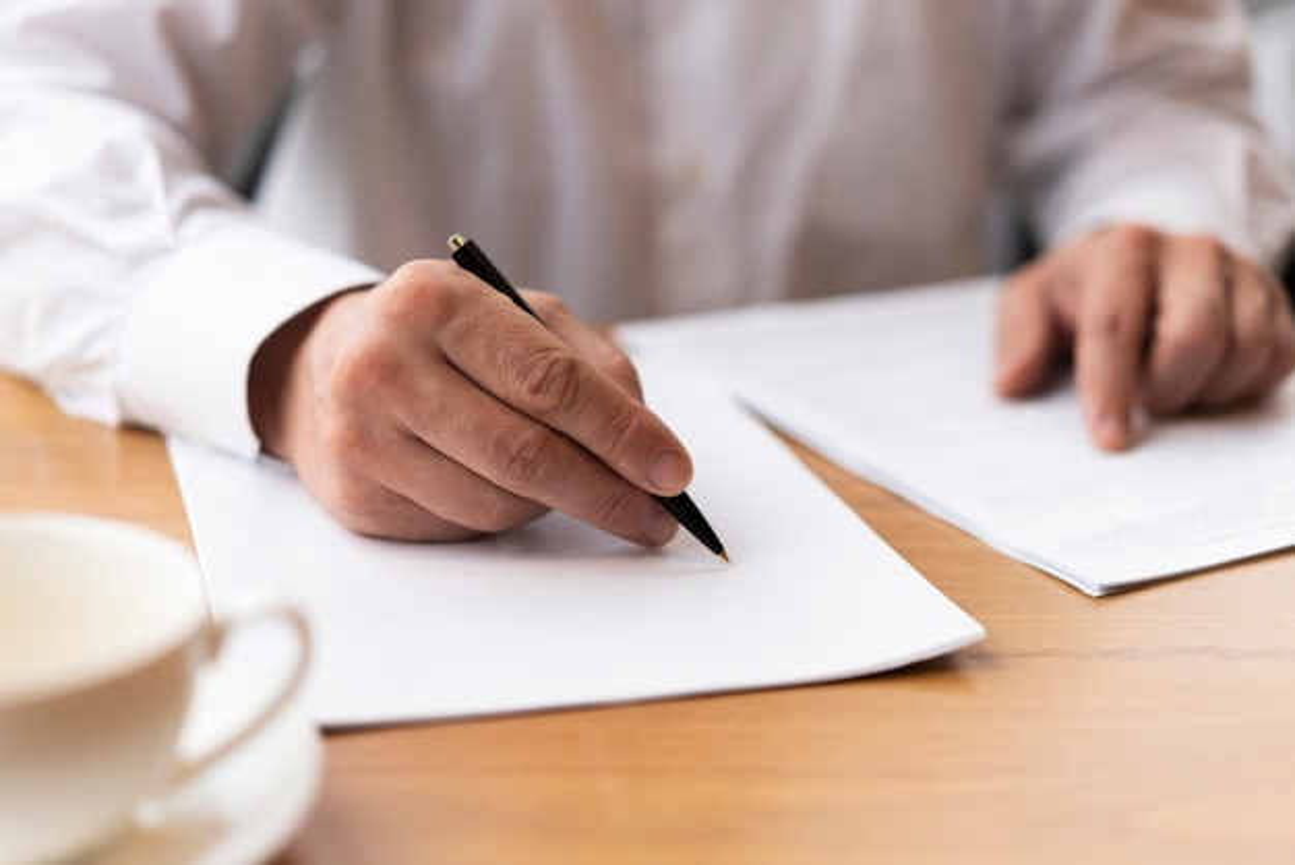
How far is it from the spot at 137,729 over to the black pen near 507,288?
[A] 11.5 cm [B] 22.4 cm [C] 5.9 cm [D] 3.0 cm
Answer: [B]
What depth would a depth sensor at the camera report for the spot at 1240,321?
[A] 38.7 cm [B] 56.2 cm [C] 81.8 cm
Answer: [C]
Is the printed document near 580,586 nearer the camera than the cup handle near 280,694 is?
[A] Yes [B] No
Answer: [B]
